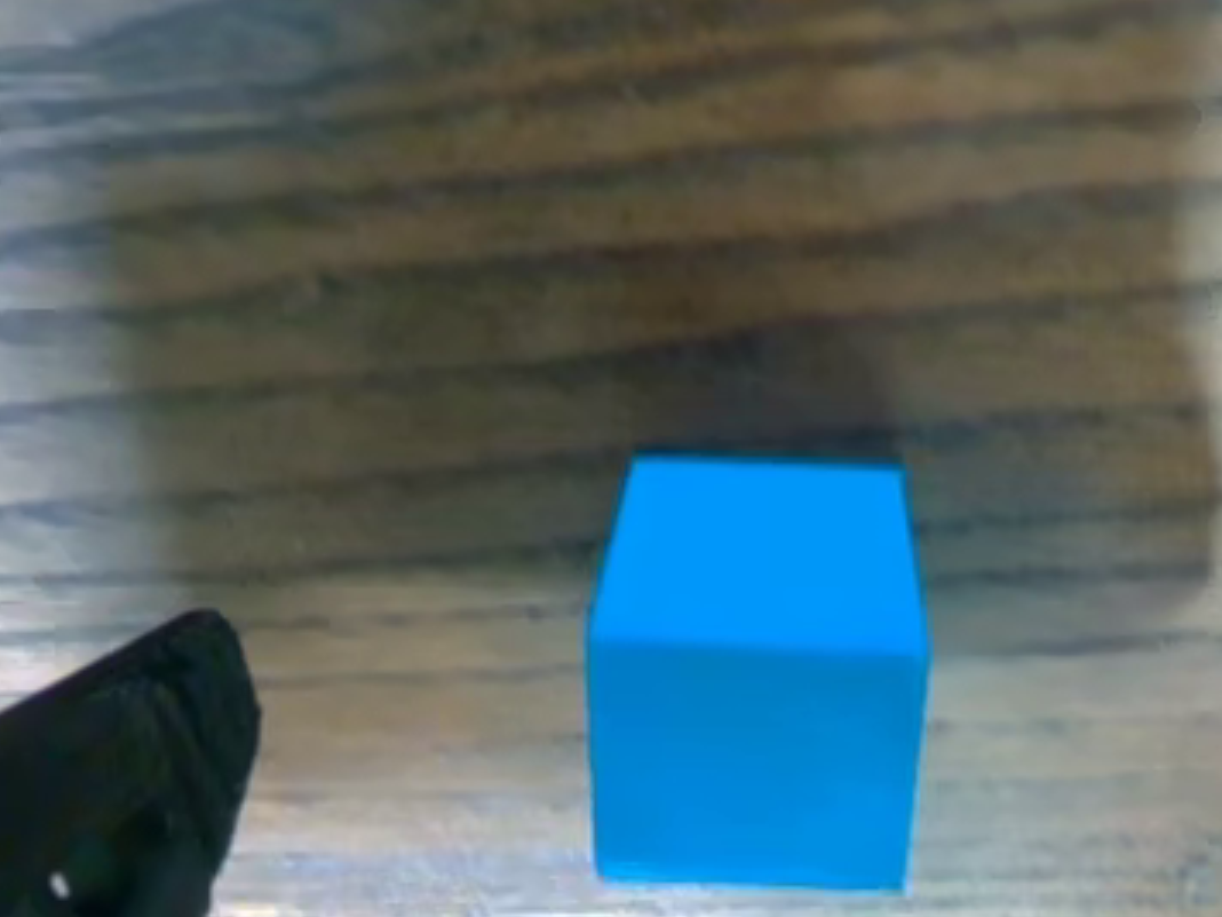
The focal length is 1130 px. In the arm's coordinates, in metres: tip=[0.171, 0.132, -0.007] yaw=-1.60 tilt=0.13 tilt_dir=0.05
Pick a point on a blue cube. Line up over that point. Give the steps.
Blue cube: at (756, 630)
Going straight down, the gripper lands at: (767, 683)
Offset right in the picture ≈ -0.001 m
Offset up in the picture ≈ 0.015 m
Picture right, in the arm's axes = (cos(yaw), sin(yaw)) = (cos(-1.60), sin(-1.60)) = (-0.029, -1.000)
Picture up, in the arm's axes = (-sin(yaw), cos(yaw)) = (1.000, -0.029)
Move = offset right * picture right + offset up * picture up = -0.001 * (-0.029, -1.000) + 0.015 * (1.000, -0.029) = (0.015, 0.001) m
Goal = tip + move = (0.171, 0.132) + (0.015, 0.001) = (0.186, 0.133) m
Distance to move = sqrt(0.015^2 + 0.001^2) = 0.015 m
Lined up already (within 0.02 m)? 0.015 < 0.02, so yes
